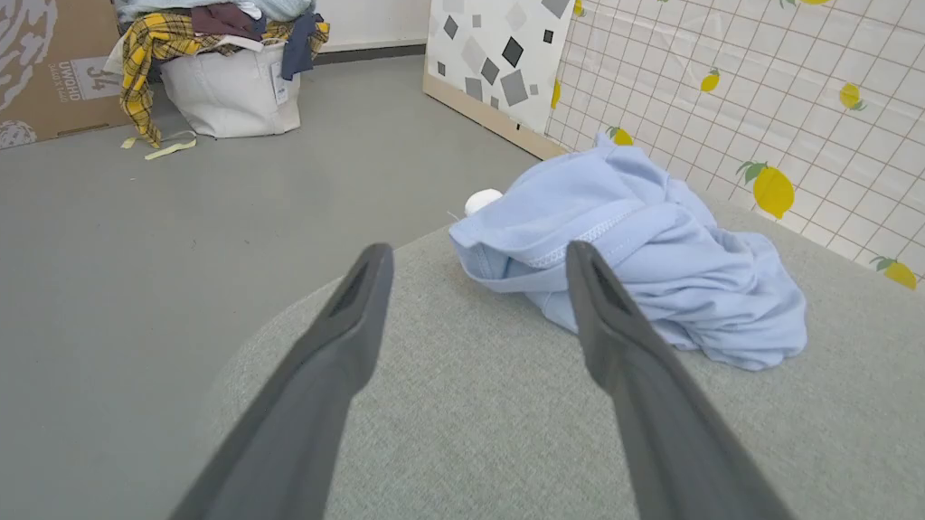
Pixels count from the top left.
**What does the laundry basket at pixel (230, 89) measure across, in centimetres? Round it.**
22 centimetres

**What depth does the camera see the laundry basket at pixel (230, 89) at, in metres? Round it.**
1.13 metres

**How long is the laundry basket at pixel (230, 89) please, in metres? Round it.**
0.32 metres

